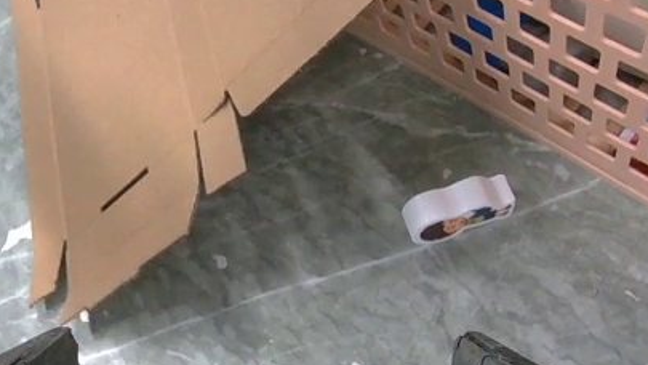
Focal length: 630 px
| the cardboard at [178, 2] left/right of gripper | Left |
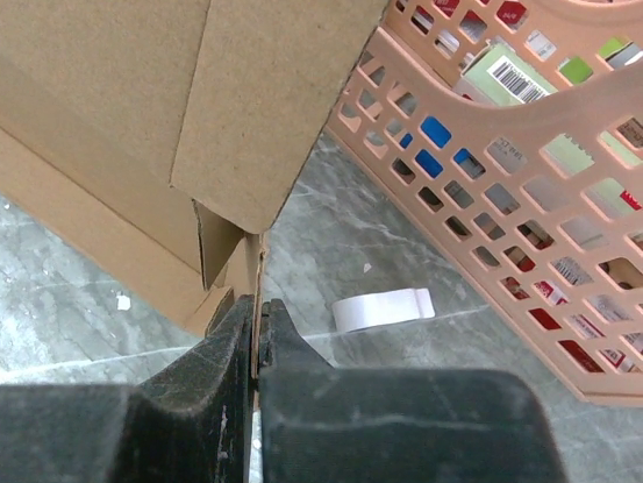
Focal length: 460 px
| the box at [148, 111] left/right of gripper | Left |
